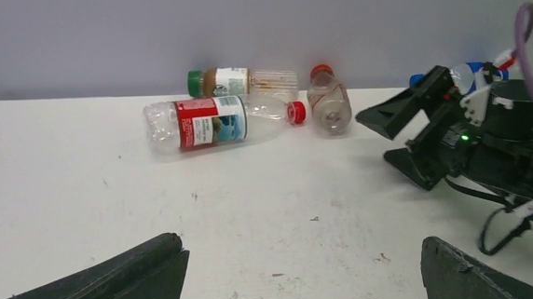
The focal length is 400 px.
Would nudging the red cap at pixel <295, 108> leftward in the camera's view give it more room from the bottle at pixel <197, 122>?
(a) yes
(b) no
(b) no
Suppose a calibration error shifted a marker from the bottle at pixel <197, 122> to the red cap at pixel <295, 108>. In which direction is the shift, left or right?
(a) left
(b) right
(b) right
